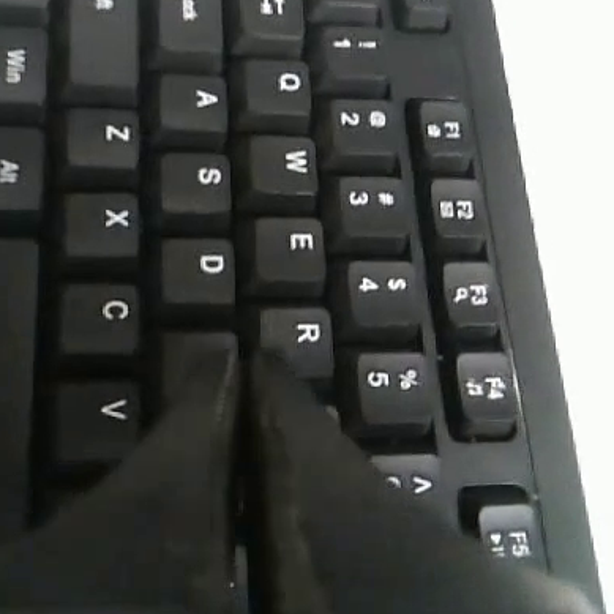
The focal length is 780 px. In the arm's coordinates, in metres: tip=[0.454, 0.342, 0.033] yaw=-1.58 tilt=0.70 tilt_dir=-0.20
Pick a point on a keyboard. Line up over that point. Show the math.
Keyboard: at (152, 146)
Spot straight below the gripper: (217, 454)
Error right in the picture ≈ -0.016 m
Error up in the picture ≈ 0.062 m
Picture right, in the arm's axes = (cos(yaw), sin(yaw)) = (cos(-1.58), sin(-1.58)) = (-0.009, -1.000)
Picture up, in the arm's axes = (-sin(yaw), cos(yaw)) = (1.000, -0.009)
Move = error right × picture right + error up × picture up = -0.016 × (-0.009, -1.000) + 0.062 × (1.000, -0.009) = (0.062, 0.015) m
New position = tip + move = (0.454, 0.342) + (0.062, 0.015) = (0.516, 0.357) m
Length of the move = √(0.062² + 0.015²) = 0.064 m
Already lined up (within 0.02 m)? 0.064 ≥ 0.02, so no
